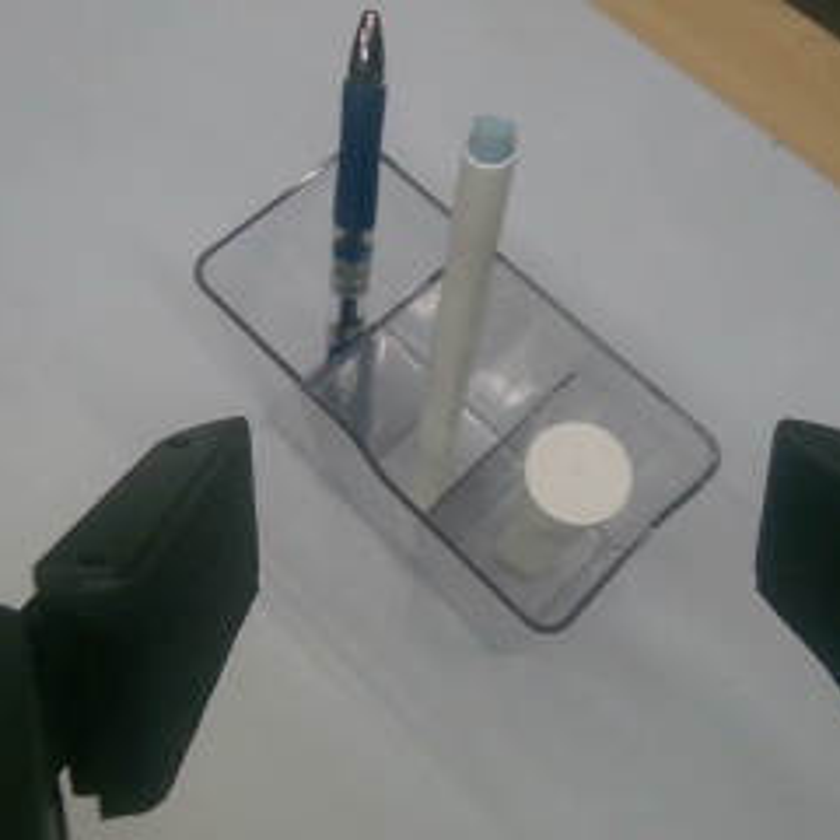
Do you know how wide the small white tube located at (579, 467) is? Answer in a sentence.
I'd put it at 2.0 centimeters.
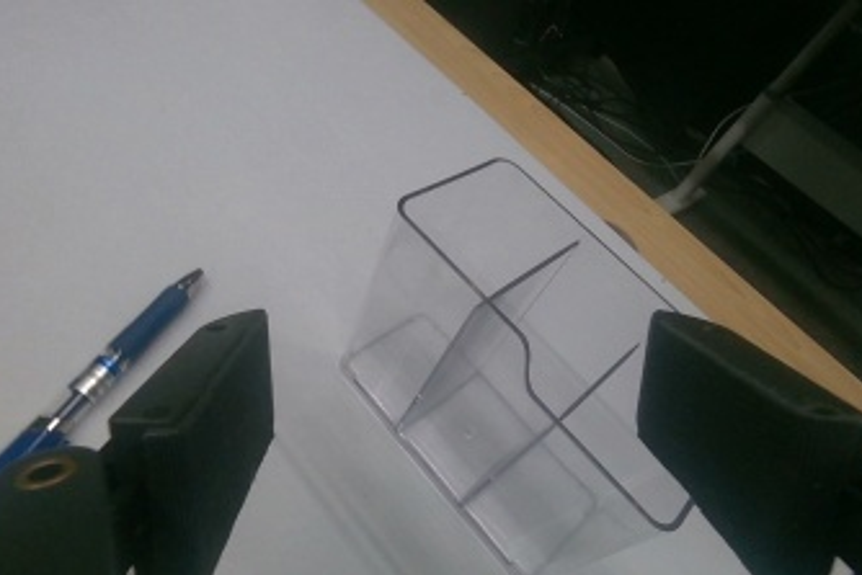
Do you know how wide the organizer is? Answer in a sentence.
I'd put it at 12.1 centimeters.
